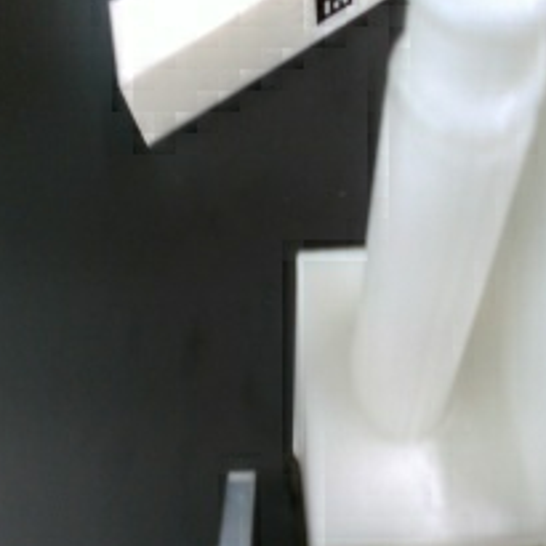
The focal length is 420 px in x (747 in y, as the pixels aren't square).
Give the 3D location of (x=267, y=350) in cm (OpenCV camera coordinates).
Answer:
(-0.2, 2.0, 19.6)

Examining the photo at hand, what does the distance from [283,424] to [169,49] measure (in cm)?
11.4

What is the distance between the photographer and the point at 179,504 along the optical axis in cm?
18.7

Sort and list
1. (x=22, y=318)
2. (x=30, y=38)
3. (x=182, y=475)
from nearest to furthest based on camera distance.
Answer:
(x=182, y=475) → (x=22, y=318) → (x=30, y=38)

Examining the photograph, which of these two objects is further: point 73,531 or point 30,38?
point 30,38

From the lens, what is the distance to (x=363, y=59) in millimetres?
221

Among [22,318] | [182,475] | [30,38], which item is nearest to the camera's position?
[182,475]

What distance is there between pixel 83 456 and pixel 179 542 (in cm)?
5.3

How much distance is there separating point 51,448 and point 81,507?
0.076ft

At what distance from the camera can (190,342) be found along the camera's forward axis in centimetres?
20.3

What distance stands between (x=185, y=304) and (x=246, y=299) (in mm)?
30

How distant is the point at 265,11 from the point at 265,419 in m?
0.11

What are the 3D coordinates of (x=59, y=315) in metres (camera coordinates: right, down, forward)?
(-0.107, 0.012, 0.216)

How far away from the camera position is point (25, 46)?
0.26 metres

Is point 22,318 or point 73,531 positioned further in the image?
point 22,318

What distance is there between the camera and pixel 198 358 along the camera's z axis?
200mm

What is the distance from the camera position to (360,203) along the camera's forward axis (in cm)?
20.5

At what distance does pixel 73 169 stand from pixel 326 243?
14.0 cm

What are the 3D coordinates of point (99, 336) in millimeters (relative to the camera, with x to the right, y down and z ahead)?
(-85, 18, 210)

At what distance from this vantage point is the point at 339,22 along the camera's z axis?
22.6cm

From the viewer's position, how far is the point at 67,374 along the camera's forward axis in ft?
0.68

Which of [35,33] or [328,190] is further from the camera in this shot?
[35,33]

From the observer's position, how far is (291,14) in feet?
0.70
